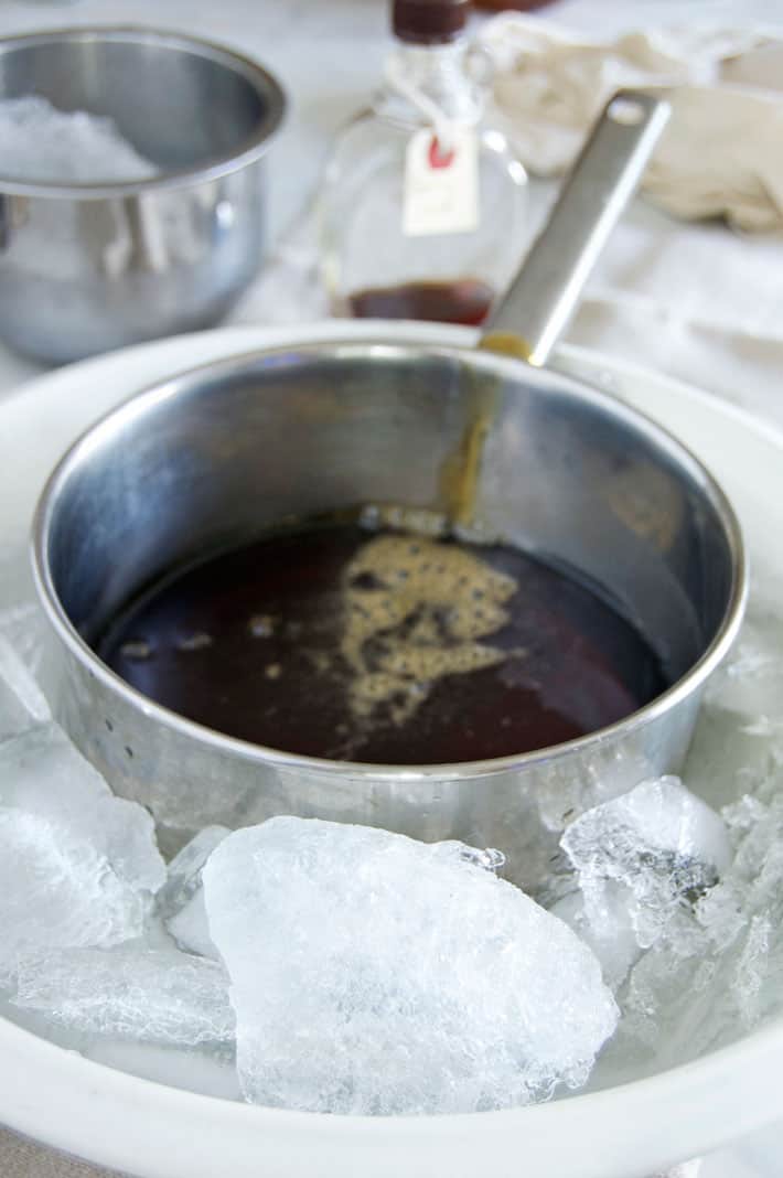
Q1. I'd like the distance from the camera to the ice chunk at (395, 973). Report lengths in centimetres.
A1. About 47.8 centimetres

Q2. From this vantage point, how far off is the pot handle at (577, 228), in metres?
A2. About 0.665 metres

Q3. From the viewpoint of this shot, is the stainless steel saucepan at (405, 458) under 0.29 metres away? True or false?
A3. False

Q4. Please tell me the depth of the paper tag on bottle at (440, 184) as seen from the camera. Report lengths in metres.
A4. About 0.774 metres

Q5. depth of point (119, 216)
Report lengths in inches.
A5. About 27.9 inches

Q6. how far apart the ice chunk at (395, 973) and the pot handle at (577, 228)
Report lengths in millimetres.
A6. About 277 millimetres

